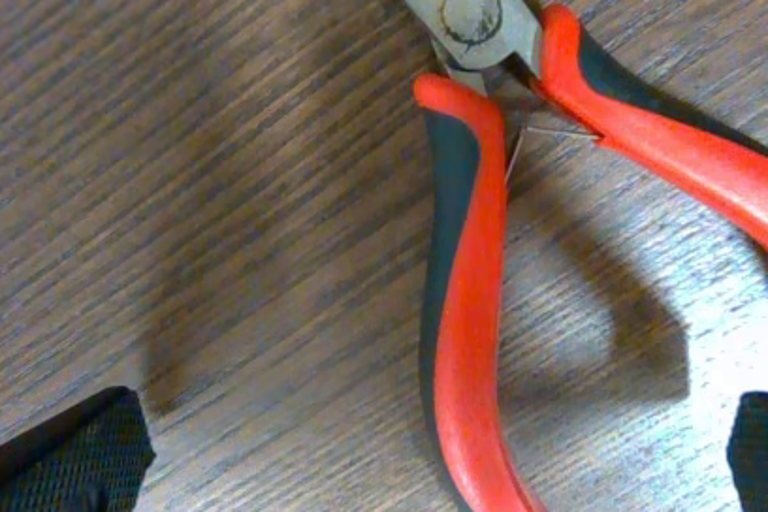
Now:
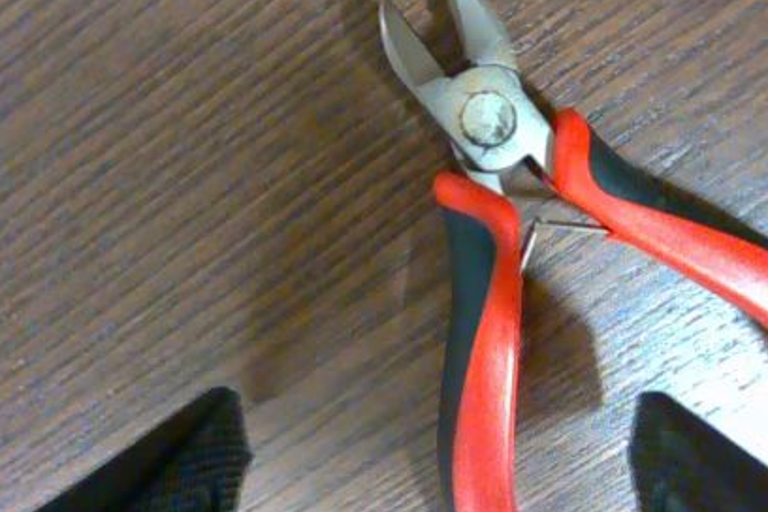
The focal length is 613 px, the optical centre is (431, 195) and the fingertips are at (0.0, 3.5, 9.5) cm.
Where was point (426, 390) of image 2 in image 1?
[407, 311]
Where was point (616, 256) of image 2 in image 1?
[607, 170]
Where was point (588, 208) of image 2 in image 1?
[578, 110]
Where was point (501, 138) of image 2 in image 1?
[485, 34]
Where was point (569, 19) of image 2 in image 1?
out of view
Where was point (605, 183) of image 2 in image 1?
[596, 83]
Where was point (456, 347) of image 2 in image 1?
[438, 259]
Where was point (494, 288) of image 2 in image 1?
[477, 195]
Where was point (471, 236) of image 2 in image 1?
[453, 138]
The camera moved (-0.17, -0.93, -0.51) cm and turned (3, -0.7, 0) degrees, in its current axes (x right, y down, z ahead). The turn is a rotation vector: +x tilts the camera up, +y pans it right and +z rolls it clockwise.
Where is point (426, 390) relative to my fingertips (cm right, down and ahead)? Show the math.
Same point in image 1: (407, 311)
Lens distortion: small
Without the rotation = (407, 311) rotated by (-3, 0.7, 0) degrees = (414, 345)
Shift in y = 345 − 390 = -45 px
Pixels from centre = 345 − 195 = 150 px
Depth = (focal length × move down − pixels from centre × move ahead) ÷ shift = (613 × (-0.93) − 150 × (-0.51)) ÷ (-45) = (-570.09 − (-76.5)) ÷ (-45) = -493.59 ÷ (-45) = 11.0 cm
Right of the camera = (x − centre x) × depth ÷ focal length = (426 − 431) × 11.0 ÷ 613 = -0.1 cm
Down from the camera = (y − centre y) × depth ÷ focal length = (390 − 195) × 11.0 ÷ 613 = 3.5 cm
From the fingertips = (right, down, depth) − fingertips = (-0.1, 3.5, 11.0) − (0.0, 3.5, 9.5) = (-0.1, 0.0, 1.5) cm
If I closed now, would that point be between the fingertips? maybe
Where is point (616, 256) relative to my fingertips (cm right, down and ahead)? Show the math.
Same point in image 1: (607, 170)
Lens distortion: small
Without the rotation = (607, 170) rotated by (-3, 0.7, 0) degrees = (615, 202)
Shift in y = 202 − 256 = -54 px
Pixels from centre = 202 − 195 = 7 px
Depth = (focal length × move down − pixels from centre × move ahead) ÷ shift = (613 × (-0.93) − 7 × (-0.51)) ÷ (-54) = (-570.09 − (-3.57)) ÷ (-54) = -566.52 ÷ (-54) = 10.5 cm
Right of the camera = (x − centre x) × depth ÷ focal length = (616 − 431) × 10.5 ÷ 613 = 3.2 cm
Down from the camera = (y − centre y) × depth ÷ focal length = (256 − 195) × 10.5 ÷ 613 = 1.0 cm
From the fingertips = (right, down, depth) − fingertips = (3.2, 1.0, 10.5) − (0.0, 3.5, 9.5) = (3.2, -2.5, 1.0) cm
If I closed now, would that point be between the fingertips? no
